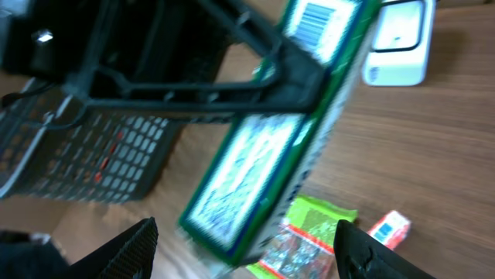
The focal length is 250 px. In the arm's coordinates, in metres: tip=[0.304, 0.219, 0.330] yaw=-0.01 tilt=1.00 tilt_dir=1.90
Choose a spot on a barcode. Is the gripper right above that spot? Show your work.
Barcode: pixel (317, 15)
Where the gripper would land: (244, 231)
Error right in the image ~ 0.043 m
Error up in the image ~ 0.055 m
Image right, in the arm's axes = (cos(yaw), sin(yaw)) = (cos(-0.01), sin(-0.01)) = (1.000, -0.010)
Image up, in the arm's axes = (-sin(yaw), cos(yaw)) = (0.010, 1.000)
Move = error right * image right + error up * image up = 0.043 * (1.000, -0.010) + 0.055 * (0.010, 1.000) = (0.044, 0.055) m
Goal = tip + move = (0.304, 0.219) + (0.044, 0.055) = (0.348, 0.274) m
Length of the move = sqrt(0.044**2 + 0.055**2) = 0.070 m
Lined up (within 0.02 m)? 0.070 >= 0.02, so no
